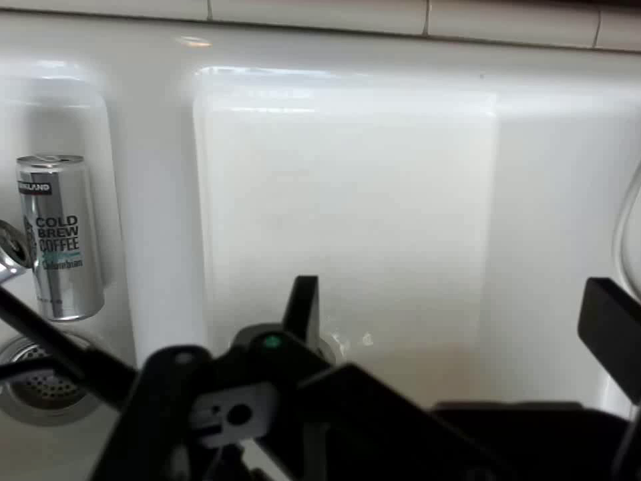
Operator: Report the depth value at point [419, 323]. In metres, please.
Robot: Around 0.716 metres
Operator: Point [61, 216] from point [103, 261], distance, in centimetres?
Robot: Around 7.0 centimetres
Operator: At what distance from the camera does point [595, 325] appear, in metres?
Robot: Around 0.147 metres
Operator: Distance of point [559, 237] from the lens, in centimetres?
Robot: Around 55.3 centimetres
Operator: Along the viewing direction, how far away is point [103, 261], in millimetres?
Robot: Around 530 millimetres
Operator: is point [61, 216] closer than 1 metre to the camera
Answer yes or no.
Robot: Yes
